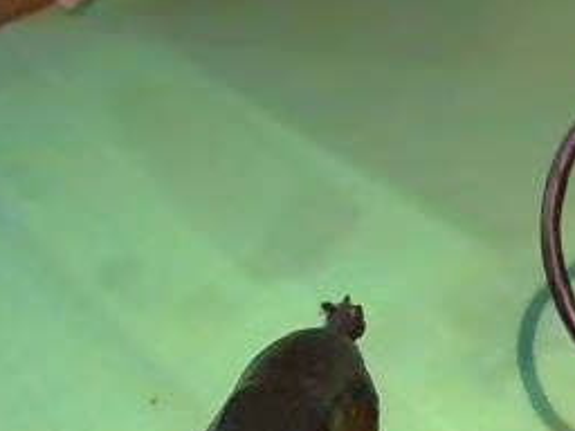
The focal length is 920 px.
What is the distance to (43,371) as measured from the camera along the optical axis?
37.2 centimetres

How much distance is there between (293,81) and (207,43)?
0.240 ft

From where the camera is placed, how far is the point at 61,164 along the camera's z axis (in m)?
0.48

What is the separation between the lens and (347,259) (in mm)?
385

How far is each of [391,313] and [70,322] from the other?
0.437ft

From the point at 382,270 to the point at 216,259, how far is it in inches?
2.92

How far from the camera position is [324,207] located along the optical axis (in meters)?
0.41

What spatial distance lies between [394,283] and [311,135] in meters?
0.12

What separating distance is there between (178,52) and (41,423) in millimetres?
259

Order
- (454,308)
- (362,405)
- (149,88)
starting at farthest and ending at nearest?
(149,88) → (454,308) → (362,405)

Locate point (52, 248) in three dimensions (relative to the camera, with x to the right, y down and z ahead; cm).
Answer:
(-10.4, 1.6, 43.0)

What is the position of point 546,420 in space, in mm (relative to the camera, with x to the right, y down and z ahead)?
(90, 72, 304)

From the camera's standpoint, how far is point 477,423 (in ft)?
1.02

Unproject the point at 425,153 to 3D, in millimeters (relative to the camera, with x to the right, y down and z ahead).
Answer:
(65, -29, 428)

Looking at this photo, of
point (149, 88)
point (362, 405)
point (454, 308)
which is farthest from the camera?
point (149, 88)

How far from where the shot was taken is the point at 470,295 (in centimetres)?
35.6

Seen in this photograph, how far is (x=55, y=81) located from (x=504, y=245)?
0.956ft

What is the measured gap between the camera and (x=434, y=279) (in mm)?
366

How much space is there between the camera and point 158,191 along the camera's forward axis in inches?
17.59

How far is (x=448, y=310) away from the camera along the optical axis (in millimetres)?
352

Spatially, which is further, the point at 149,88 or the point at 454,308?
the point at 149,88
